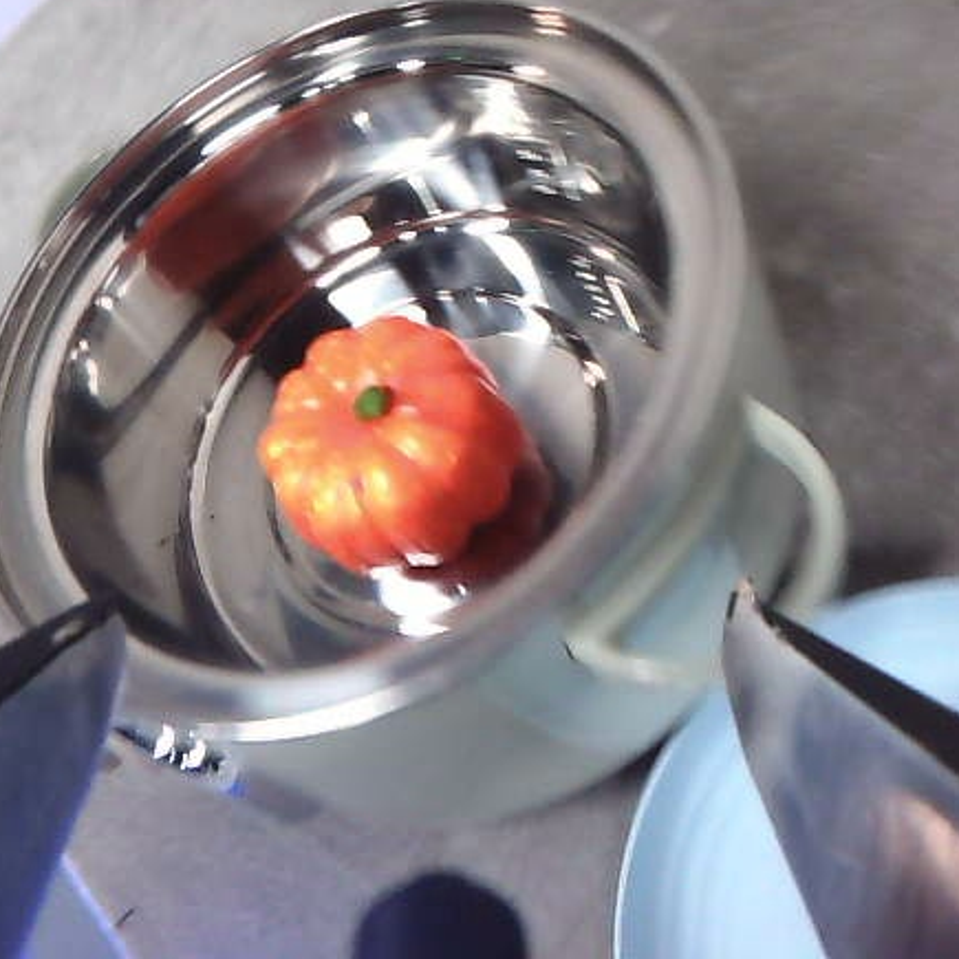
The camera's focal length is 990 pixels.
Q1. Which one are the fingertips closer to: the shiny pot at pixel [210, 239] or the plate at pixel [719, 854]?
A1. plate

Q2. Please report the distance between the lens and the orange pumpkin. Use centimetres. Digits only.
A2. 28.9

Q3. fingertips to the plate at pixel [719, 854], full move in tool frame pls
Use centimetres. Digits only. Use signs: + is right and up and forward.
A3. (8.8, -15.4, 11.5)

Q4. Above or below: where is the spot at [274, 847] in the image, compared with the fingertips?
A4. below

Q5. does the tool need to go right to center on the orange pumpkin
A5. no

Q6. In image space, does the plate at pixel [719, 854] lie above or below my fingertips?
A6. below

